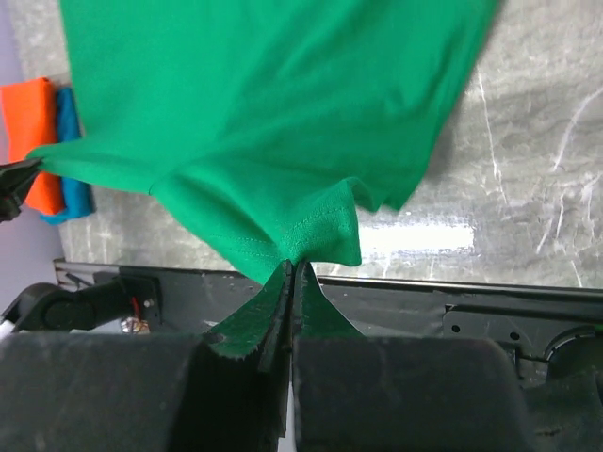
In this image, the depth of the spot at pixel x=538, y=64 is roughly 23.0cm.
For the spot at pixel x=234, y=334 versus the spot at pixel x=568, y=411, closer to the camera is the spot at pixel x=234, y=334.
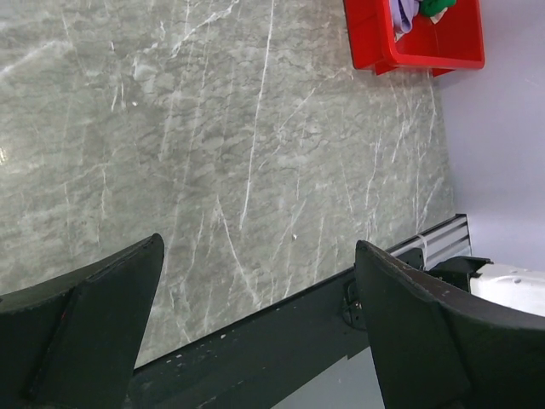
In this image, the depth of the spot at pixel x=370, y=147 is roughly 52.9cm.
For the spot at pixel x=54, y=291 versus the spot at pixel x=53, y=173, closer to the camera is the spot at pixel x=54, y=291.
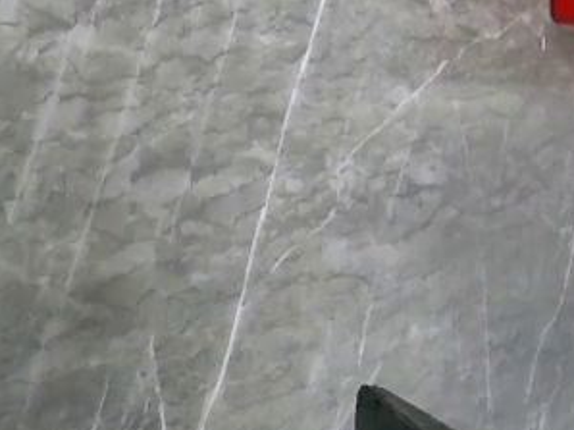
In this image, the depth of the spot at pixel x=234, y=47 is roughly 32.1cm.
For the spot at pixel x=20, y=211 versus the spot at pixel x=278, y=290, closer to the camera is the spot at pixel x=20, y=211.
